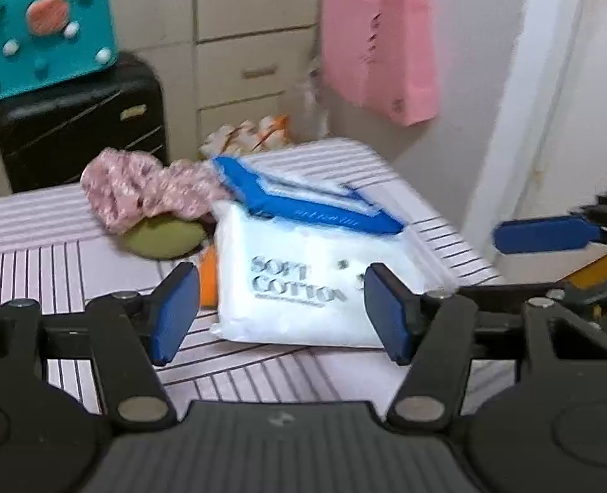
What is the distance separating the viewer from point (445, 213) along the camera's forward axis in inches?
37.56

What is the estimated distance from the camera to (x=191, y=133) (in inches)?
47.97

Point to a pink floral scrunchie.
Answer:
(145,189)

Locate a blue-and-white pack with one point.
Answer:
[304,196]

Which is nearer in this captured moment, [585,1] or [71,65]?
[585,1]

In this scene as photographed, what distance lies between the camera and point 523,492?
0.158 feet

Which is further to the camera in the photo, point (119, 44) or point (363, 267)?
point (119, 44)

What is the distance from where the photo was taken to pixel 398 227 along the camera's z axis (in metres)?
0.340

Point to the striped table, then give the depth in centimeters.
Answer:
(31,233), 32.4 centimeters

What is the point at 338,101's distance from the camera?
117.3cm

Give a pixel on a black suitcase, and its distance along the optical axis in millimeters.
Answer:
[81, 126], 806 millimeters

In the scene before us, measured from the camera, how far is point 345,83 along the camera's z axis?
3.271 feet

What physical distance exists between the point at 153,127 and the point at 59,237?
2.071 ft

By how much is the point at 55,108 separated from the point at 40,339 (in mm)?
827

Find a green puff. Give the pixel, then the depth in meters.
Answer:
[162, 240], 0.308 meters

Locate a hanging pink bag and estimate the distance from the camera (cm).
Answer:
(386, 57), 85.9 cm

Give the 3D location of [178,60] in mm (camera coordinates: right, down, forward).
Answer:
(-304, -446, 1057)

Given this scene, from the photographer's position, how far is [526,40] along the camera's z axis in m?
0.655

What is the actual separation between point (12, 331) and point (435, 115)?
0.910 m

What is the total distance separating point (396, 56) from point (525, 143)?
0.978 feet

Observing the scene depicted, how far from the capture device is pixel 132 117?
85.7cm

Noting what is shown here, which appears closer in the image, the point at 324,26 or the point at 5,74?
the point at 5,74

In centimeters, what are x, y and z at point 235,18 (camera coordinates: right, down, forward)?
(-16.6, -55.9, 105.8)
